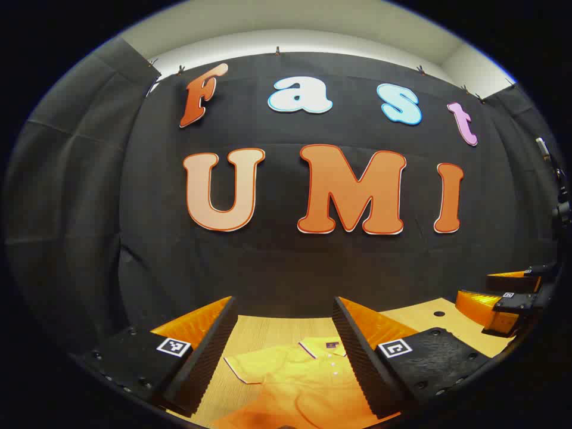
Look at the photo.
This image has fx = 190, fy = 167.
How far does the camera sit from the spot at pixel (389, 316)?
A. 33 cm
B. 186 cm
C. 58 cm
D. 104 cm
C. 58 cm

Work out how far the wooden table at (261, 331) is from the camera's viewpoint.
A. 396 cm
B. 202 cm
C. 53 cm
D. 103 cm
C. 53 cm

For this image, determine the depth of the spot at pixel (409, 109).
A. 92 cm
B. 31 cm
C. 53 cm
C. 53 cm

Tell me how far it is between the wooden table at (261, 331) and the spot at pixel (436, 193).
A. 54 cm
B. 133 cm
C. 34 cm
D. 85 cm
D. 85 cm

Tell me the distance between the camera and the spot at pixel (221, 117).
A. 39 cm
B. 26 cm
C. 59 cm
C. 59 cm

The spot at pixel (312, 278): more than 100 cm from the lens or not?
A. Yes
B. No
B. No

